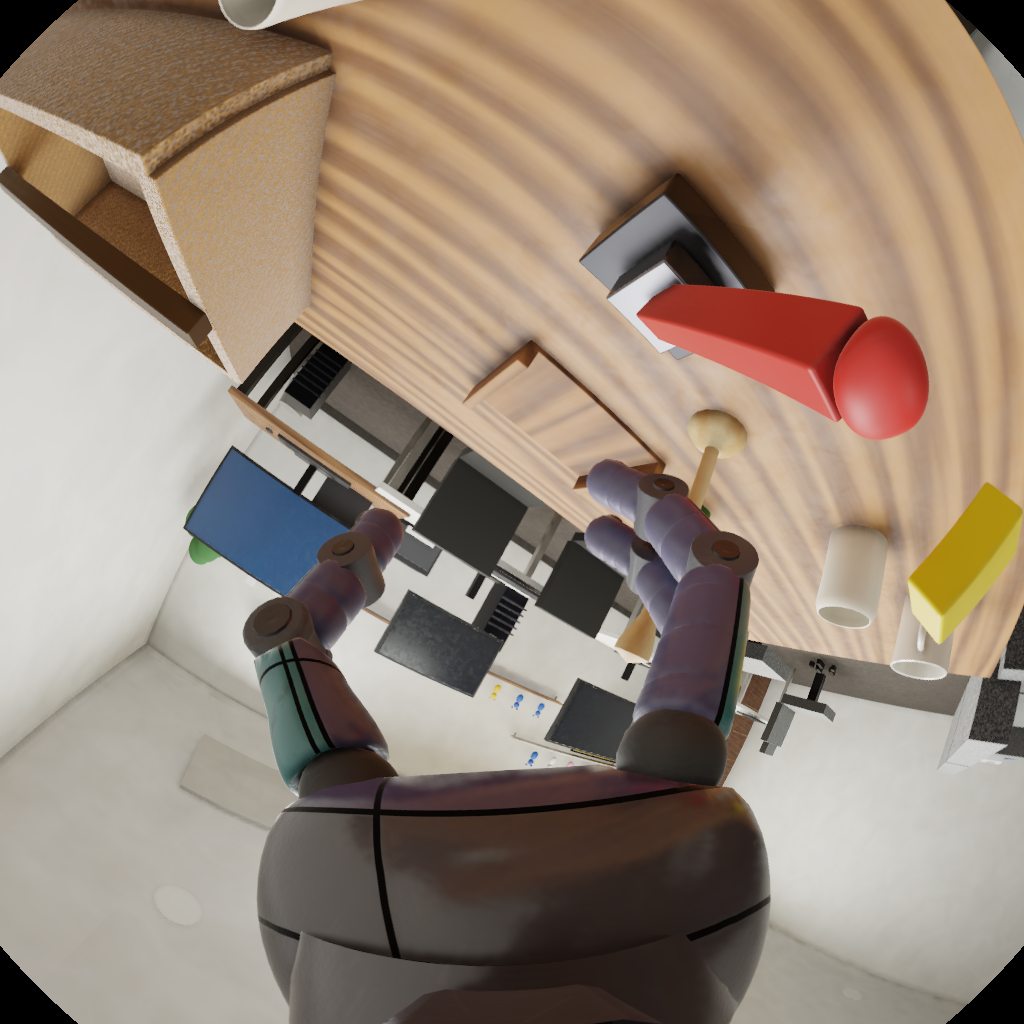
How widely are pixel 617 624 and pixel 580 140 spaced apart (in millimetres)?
5689

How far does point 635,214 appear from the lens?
0.628 ft

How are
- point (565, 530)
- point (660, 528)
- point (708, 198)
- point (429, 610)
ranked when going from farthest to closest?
point (565, 530), point (429, 610), point (708, 198), point (660, 528)

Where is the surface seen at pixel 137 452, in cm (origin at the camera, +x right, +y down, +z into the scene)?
(-198.0, -31.5, 147.3)

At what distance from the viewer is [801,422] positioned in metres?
0.309

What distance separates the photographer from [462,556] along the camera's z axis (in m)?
1.719

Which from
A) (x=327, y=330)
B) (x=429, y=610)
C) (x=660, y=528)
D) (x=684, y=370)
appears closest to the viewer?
(x=660, y=528)

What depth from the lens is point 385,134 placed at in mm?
228

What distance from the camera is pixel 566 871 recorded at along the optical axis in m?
0.021

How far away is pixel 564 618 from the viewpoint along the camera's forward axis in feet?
6.358

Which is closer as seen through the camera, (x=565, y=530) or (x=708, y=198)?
(x=708, y=198)

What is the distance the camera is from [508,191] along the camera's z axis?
0.254 metres

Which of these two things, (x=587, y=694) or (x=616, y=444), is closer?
(x=616, y=444)

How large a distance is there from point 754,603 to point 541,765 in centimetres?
519.5

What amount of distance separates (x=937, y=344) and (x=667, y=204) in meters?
0.220

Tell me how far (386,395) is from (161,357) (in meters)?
1.701

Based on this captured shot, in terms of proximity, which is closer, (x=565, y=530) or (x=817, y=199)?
(x=817, y=199)

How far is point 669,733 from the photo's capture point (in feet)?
0.113

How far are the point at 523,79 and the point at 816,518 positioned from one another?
54.0cm

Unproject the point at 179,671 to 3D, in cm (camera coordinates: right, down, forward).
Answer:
(-337.0, 161.7, 289.6)

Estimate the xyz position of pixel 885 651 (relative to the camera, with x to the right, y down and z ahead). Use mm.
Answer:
(820, 306, 580)

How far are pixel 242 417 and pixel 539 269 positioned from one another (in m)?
3.436

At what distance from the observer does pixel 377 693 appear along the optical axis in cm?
393.0
